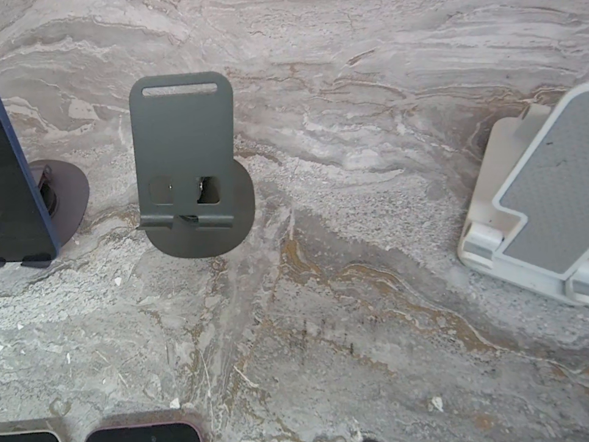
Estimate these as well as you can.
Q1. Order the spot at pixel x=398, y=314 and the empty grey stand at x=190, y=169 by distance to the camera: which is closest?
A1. empty grey stand at x=190, y=169

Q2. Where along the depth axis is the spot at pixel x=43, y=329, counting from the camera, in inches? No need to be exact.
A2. 10

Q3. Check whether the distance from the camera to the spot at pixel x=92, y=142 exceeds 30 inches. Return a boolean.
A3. false

